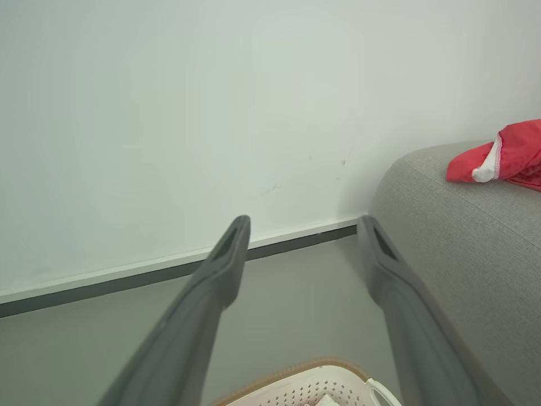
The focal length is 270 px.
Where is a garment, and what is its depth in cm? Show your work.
Location: (538, 155)
Edge pixels: (524, 186), (535, 119)
Size in the image = √((535 - 524)² + (186 - 119)²) = 68 px
Physical size ≈ 10.7 cm
Distance = focal length × physical size / size in the image = 270 × 10.7 / 68 = 42.5 cm
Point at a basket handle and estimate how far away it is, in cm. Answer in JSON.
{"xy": [377, 388], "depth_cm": 36.6}
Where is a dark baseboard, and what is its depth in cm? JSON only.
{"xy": [17, 309], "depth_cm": 53.4}
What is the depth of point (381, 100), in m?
0.639
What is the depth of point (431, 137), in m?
0.771
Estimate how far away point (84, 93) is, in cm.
41.2
